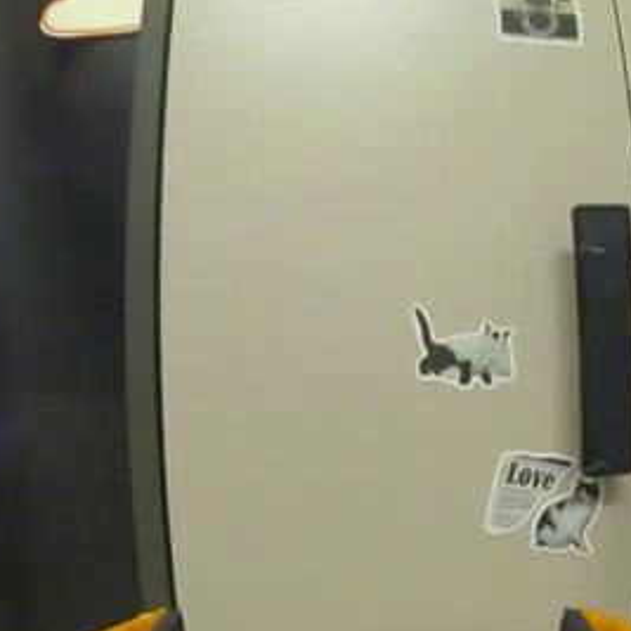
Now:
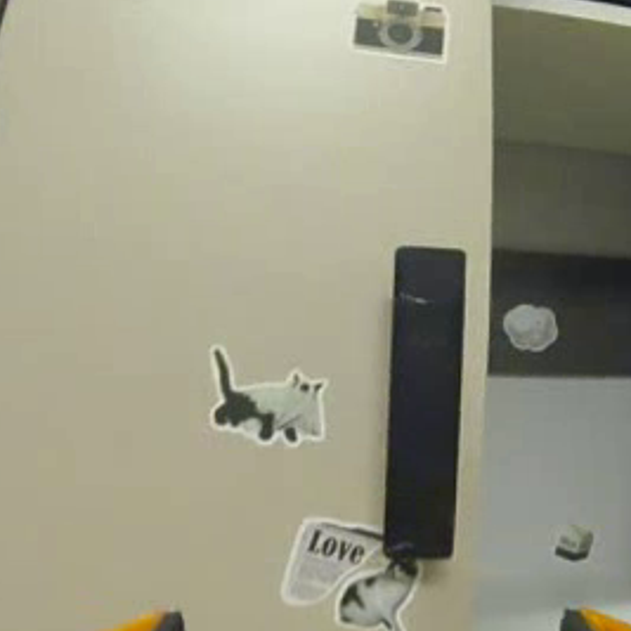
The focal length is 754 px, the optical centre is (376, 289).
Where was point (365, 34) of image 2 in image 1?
[509, 23]
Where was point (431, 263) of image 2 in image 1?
[603, 217]
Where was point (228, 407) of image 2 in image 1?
[430, 358]
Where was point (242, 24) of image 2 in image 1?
[398, 19]
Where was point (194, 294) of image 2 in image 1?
[391, 262]
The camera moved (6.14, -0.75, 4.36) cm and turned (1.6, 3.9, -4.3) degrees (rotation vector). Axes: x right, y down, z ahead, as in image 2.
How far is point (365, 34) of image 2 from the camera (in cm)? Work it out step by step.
Match in image 1: (509, 23)
Lens distortion: too large to triangulate
Depth ≈ 34.3 cm
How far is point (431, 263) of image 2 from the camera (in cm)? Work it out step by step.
Match in image 1: (603, 217)
Lens distortion: too large to triangulate
Depth ≈ 29.7 cm
